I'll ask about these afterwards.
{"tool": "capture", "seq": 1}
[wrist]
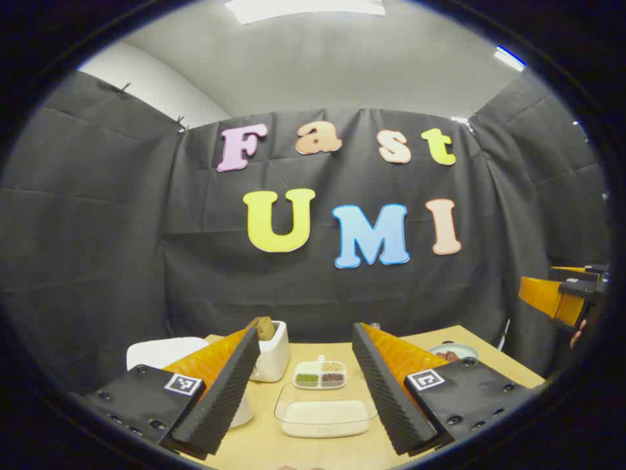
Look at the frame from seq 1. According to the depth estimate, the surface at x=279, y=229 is 99.0 centimetres from the camera.
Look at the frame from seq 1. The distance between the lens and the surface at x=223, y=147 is 104.8 centimetres.
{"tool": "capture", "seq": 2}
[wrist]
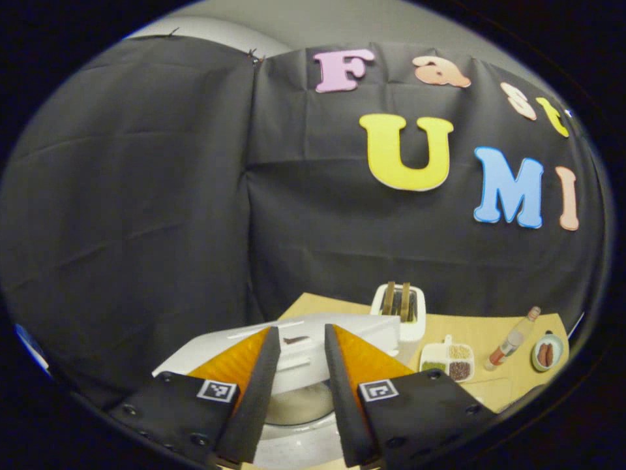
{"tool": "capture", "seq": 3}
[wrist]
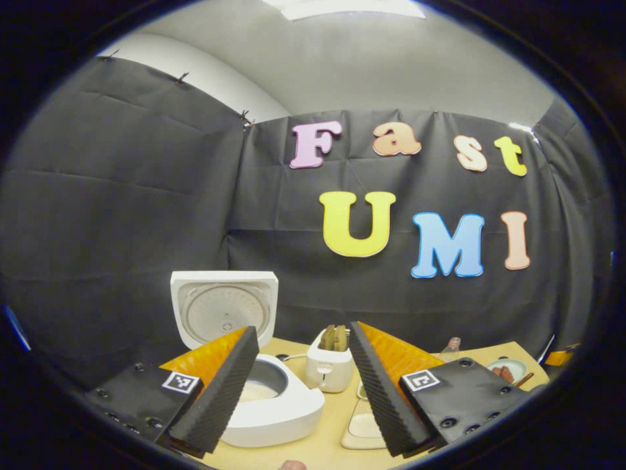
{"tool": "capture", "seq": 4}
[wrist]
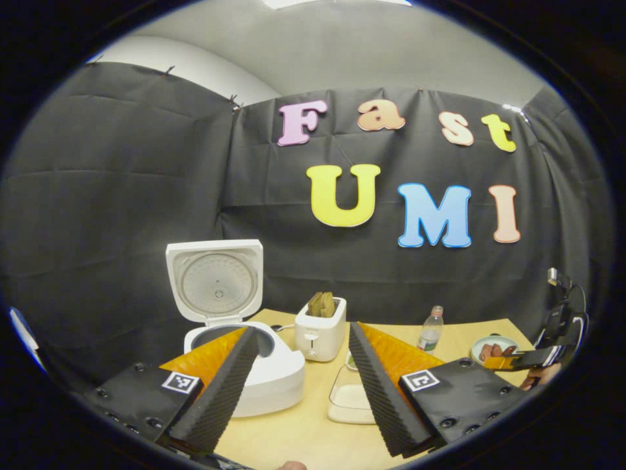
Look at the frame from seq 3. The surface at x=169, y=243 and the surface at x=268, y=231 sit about 50.1 centimetres from each other.
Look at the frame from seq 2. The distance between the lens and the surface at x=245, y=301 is 96.0 centimetres.
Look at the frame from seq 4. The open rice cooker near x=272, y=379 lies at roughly 27.7 centimetres from the camera.
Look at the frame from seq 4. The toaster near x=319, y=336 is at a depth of 56.1 centimetres.
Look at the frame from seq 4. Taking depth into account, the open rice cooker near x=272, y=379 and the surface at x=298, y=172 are 99.6 centimetres apart.
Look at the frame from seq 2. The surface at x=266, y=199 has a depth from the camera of 87.0 centimetres.
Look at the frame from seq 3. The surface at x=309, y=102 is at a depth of 208.4 centimetres.
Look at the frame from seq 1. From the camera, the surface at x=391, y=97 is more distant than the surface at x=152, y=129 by 92.0 centimetres.
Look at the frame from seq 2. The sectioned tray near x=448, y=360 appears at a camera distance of 38.3 centimetres.
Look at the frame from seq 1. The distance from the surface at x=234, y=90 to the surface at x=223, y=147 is 156.4 centimetres.
